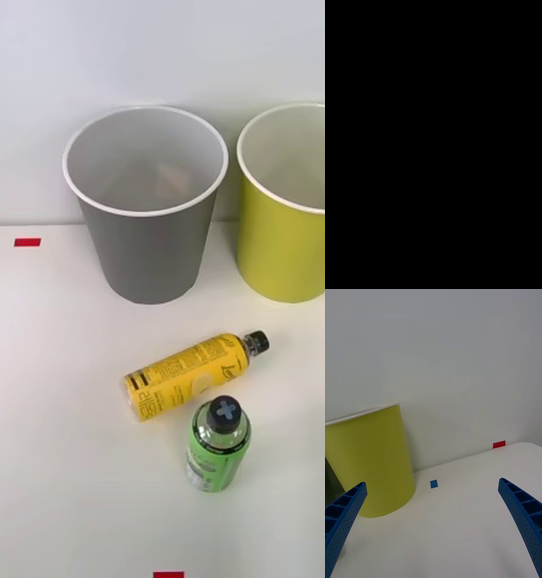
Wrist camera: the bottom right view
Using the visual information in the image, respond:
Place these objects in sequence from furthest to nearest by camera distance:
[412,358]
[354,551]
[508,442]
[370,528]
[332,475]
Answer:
1. [508,442]
2. [332,475]
3. [412,358]
4. [370,528]
5. [354,551]

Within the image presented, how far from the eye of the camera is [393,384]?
1.588 feet

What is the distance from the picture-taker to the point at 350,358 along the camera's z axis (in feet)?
1.487

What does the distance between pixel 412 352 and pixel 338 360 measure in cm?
18.9

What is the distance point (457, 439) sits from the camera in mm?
563

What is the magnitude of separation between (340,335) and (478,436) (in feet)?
1.560

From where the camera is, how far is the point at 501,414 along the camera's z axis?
55.8cm

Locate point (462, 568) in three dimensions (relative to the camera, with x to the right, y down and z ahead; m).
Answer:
(0.041, 0.186, 0.243)

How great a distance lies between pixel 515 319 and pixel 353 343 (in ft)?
1.425

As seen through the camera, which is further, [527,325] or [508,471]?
[527,325]

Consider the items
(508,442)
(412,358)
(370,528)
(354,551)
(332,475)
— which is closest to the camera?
(354,551)

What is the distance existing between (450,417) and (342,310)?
0.383m

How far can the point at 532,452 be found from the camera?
0.501 m

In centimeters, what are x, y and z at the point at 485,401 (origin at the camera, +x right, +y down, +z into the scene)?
(15.9, -9.9, 53.7)

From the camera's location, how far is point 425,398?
508 millimetres

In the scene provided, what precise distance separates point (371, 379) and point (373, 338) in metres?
0.100

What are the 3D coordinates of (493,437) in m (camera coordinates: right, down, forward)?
(0.196, 0.011, 0.578)

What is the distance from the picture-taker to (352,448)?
1.094ft

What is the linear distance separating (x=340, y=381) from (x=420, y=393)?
21.3 cm

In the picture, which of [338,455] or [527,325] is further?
[527,325]

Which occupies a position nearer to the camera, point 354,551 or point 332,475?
point 354,551

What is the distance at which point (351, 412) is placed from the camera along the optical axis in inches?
19.35

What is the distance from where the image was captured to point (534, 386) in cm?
54.5
